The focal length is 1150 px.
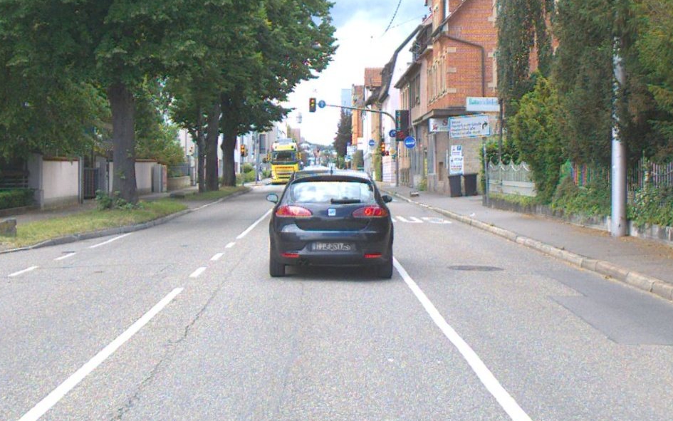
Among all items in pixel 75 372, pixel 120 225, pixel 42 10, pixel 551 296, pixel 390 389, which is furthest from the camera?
pixel 42 10

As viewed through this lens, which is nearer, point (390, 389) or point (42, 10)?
point (390, 389)

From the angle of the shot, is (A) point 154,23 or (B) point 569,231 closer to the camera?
(B) point 569,231

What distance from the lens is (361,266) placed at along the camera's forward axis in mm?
15283

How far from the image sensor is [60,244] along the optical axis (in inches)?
988

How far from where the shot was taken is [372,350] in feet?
31.8

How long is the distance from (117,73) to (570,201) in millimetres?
13102

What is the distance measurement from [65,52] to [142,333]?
22585 millimetres

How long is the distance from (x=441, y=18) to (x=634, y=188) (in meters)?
35.9

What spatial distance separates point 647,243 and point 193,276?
8.70 m

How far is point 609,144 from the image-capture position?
77.4 feet

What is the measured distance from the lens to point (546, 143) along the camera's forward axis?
100 feet

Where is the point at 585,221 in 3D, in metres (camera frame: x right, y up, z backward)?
(5.79, -0.23, -26.83)

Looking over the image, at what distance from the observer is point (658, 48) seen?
14108mm

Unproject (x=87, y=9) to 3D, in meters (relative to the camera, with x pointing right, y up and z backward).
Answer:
(-7.41, 5.69, -33.96)

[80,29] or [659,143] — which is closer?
[659,143]

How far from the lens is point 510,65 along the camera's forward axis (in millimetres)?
44611

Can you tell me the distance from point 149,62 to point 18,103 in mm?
5679

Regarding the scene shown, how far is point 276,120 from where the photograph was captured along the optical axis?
7445cm

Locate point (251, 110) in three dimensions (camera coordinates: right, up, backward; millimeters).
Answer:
(-5379, 5989, -72355)

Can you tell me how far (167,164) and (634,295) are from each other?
58.2 meters

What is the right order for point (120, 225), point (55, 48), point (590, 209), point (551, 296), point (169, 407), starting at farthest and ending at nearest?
point (55, 48) > point (120, 225) > point (590, 209) > point (551, 296) > point (169, 407)

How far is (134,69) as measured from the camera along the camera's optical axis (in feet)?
106
